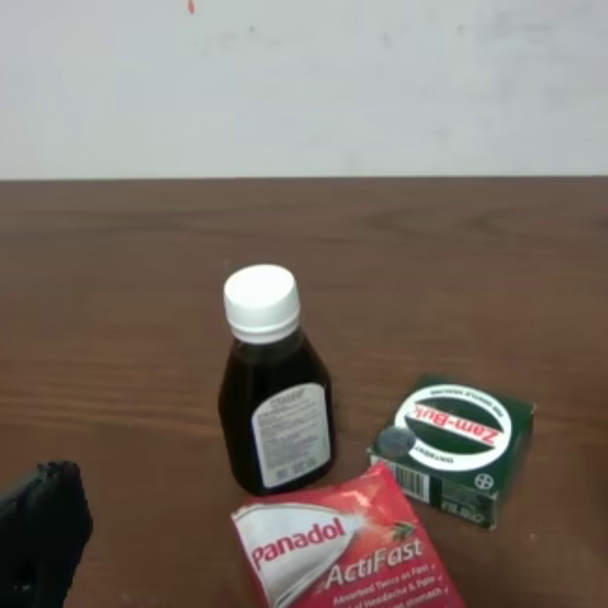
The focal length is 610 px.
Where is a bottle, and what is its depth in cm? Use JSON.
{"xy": [276, 392], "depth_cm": 25.8}
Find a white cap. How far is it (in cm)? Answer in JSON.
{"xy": [262, 288], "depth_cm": 24.8}
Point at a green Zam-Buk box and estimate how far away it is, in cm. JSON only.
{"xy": [452, 442], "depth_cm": 28.2}
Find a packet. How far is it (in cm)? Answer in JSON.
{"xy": [340, 551], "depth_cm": 22.7}
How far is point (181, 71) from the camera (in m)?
0.574
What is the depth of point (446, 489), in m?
0.270
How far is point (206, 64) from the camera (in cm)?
56.8
